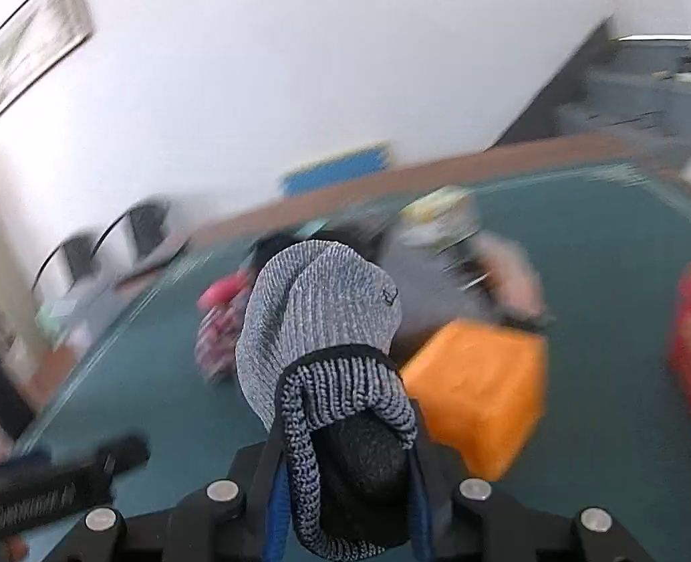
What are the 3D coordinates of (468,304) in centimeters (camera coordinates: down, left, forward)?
(1.4, -7.3, 23.8)

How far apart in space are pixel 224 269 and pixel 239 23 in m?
1.80

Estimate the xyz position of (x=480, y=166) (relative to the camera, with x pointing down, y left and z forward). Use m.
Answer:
(-0.183, -0.214, 0.613)

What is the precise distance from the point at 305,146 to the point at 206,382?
1.90 meters

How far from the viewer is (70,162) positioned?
215.6 centimetres

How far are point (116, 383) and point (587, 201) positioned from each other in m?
0.55

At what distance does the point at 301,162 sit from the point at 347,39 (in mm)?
694

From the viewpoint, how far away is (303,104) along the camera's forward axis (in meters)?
1.95

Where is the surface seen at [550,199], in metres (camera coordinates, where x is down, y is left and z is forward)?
(-0.099, -0.240, 0.435)

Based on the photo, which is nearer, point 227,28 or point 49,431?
point 49,431

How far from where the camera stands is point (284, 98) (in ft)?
6.34

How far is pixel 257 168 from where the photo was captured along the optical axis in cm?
213.0

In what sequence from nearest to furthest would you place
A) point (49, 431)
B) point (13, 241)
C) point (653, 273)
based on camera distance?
1. point (653, 273)
2. point (49, 431)
3. point (13, 241)

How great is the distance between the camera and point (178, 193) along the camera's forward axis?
2.23m

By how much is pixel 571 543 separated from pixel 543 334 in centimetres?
21.3

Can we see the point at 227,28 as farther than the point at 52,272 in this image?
No

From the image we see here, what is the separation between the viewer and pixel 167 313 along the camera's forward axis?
0.49 metres

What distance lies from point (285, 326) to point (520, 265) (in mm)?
270

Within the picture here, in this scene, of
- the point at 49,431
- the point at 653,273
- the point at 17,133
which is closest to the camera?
the point at 653,273

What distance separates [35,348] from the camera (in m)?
2.69

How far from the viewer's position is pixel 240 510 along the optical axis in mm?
71

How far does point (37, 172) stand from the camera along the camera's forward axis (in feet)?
7.22

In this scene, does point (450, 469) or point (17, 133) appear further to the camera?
point (17, 133)
